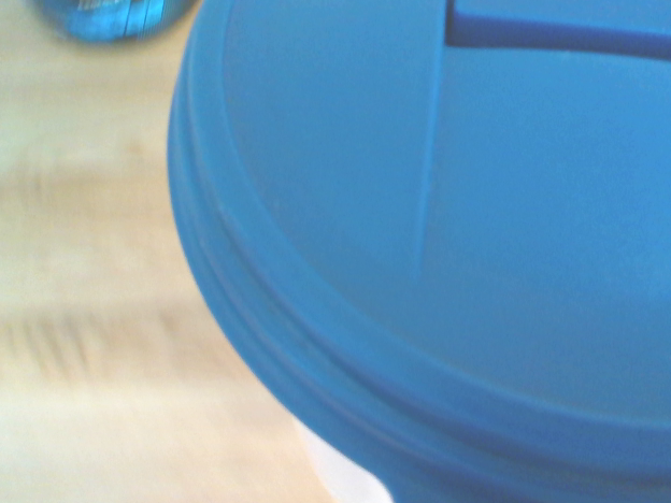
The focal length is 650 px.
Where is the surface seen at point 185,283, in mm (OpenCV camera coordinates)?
(-89, 19, 388)

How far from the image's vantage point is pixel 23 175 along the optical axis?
1.385 ft

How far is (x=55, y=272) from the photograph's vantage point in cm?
39.3

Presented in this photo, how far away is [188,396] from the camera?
367 millimetres

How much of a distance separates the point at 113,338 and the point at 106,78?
0.18 meters

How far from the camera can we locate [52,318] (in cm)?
38.5

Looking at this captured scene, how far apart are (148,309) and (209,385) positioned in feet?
0.19

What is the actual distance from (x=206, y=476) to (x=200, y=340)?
74 mm

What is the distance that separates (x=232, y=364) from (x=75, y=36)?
26.6 cm

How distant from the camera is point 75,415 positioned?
0.37 metres

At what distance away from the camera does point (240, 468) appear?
0.35 meters

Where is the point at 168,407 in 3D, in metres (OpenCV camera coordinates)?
(-0.093, 0.087, 0.366)

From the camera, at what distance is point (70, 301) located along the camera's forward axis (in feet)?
1.27

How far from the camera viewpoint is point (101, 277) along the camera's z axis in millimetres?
391

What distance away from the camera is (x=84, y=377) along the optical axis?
0.37 m

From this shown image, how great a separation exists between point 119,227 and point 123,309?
5.1cm

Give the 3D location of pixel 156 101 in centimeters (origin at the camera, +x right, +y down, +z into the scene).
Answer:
(-12.0, -10.1, 44.0)
